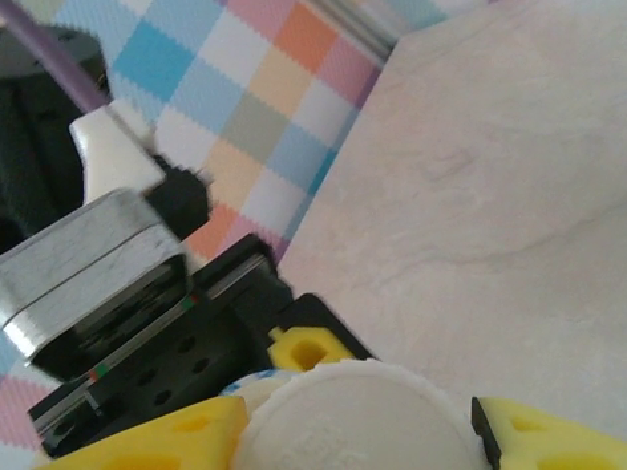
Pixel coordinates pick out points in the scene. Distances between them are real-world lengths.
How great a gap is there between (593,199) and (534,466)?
379 millimetres

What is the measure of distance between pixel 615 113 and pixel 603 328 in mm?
187

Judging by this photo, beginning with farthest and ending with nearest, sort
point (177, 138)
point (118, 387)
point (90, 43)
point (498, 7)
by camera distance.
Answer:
point (177, 138)
point (498, 7)
point (90, 43)
point (118, 387)

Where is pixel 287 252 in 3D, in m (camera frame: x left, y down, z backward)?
(0.038, 0.027, -0.801)

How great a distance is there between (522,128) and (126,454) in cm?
49.9

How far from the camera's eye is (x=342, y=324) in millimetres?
181

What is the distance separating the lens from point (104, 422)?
171mm

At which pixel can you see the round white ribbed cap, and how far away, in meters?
(354, 448), 0.074 meters

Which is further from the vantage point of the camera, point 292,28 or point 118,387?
point 292,28

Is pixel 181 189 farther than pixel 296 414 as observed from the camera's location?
Yes

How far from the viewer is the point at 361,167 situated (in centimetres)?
73.5

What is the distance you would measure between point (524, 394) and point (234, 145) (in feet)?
1.96

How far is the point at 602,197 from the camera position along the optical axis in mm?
383

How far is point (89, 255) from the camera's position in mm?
122

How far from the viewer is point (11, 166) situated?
7.60 inches

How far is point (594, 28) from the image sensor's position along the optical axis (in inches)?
18.80

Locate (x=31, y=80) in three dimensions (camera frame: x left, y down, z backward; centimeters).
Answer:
(9.5, -5.2, -18.1)

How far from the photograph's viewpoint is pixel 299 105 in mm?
866
